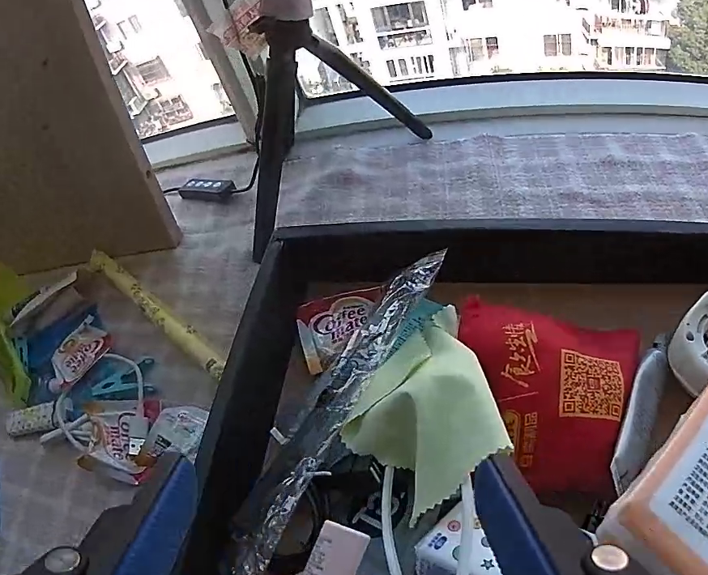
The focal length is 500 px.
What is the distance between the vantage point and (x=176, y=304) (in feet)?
1.290

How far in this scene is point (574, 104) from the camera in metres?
0.421

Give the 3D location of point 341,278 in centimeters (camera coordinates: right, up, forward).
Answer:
(-0.9, 0.6, 35.7)

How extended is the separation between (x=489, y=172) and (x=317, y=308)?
0.188 m

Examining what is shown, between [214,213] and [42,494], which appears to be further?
[214,213]

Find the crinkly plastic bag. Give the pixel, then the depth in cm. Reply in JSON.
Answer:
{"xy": [333, 405], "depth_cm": 26.0}

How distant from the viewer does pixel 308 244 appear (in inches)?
13.36

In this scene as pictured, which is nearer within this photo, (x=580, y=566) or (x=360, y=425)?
(x=580, y=566)

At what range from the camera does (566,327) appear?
10.00 inches

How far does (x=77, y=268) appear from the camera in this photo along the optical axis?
0.470 m

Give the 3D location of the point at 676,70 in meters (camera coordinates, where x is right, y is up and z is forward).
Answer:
(0.333, 0.231, 0.402)

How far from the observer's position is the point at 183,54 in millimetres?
456

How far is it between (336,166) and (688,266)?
1.000 ft

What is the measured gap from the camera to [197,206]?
47.1 cm

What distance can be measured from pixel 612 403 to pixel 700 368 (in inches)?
2.31

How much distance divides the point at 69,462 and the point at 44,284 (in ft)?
0.788

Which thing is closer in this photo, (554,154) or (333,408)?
(333,408)

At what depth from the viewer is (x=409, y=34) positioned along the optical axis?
0.434 metres
